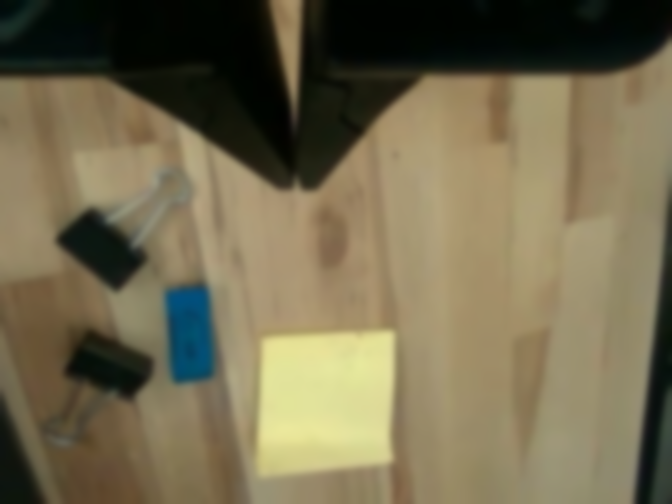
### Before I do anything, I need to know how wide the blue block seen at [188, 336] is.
2.0 cm

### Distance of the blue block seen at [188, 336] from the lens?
21.4 cm

